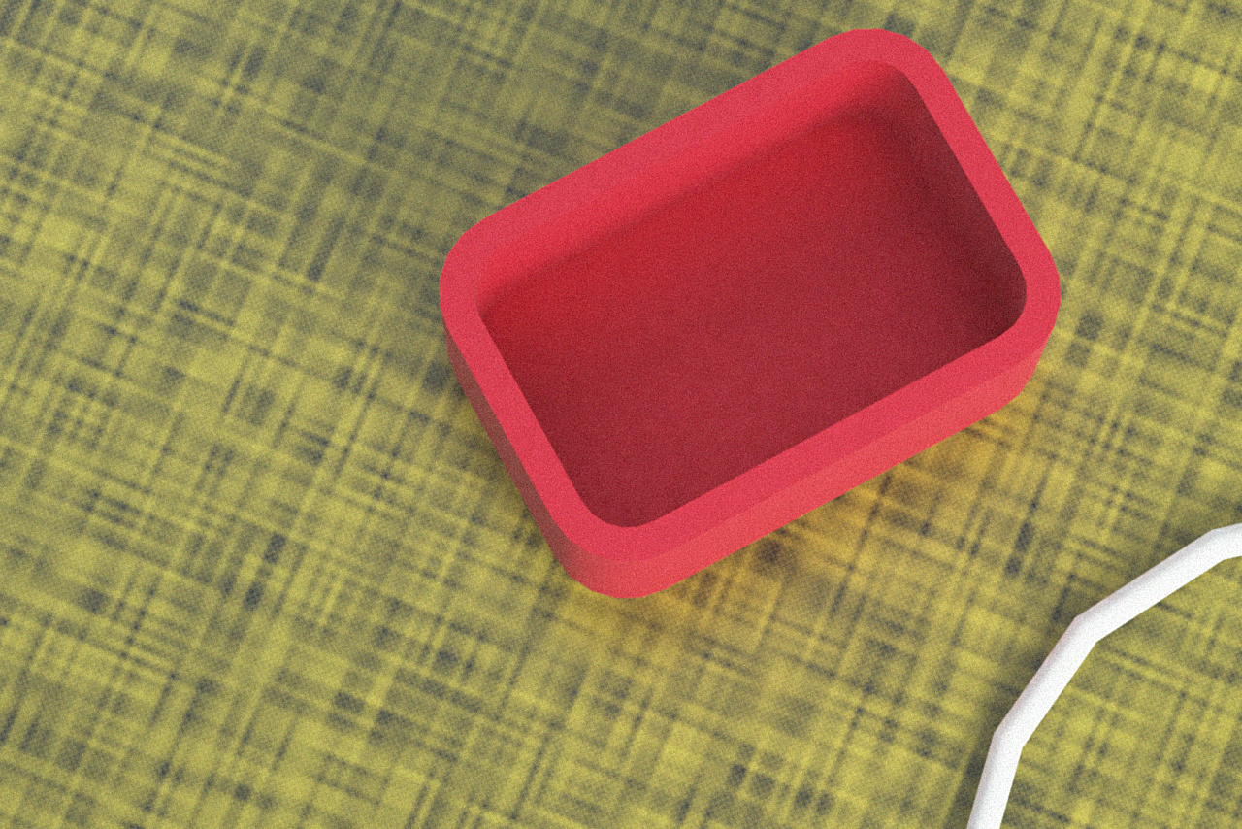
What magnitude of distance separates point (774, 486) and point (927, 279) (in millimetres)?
63

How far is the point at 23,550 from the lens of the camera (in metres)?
0.75

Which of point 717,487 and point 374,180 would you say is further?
point 374,180

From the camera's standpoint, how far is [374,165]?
762mm

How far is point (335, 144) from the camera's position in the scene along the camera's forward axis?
763mm

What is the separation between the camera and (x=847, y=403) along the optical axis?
2.460 ft

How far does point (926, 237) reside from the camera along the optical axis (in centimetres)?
75.7

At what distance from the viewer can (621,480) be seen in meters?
0.75

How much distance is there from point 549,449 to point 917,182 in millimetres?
93

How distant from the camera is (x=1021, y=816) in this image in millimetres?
737

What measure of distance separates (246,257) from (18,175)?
45 mm

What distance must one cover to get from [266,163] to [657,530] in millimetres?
110

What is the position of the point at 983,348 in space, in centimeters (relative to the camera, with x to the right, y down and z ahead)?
(6.2, -1.1, 71.8)

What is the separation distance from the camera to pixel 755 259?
29.75 inches

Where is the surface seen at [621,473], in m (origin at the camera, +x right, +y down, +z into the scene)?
(0.000, 0.011, 0.747)
